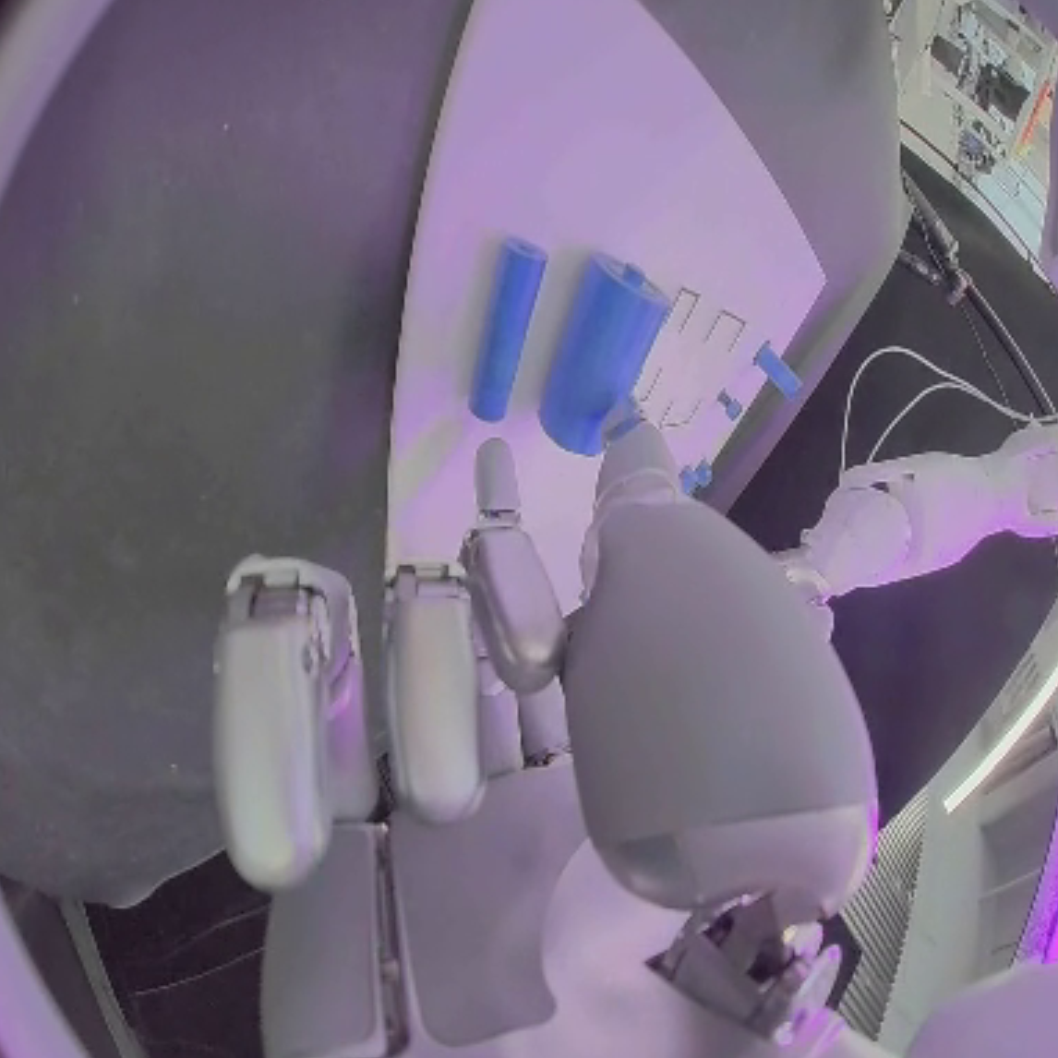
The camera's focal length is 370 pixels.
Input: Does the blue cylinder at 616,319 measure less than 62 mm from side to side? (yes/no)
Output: Yes
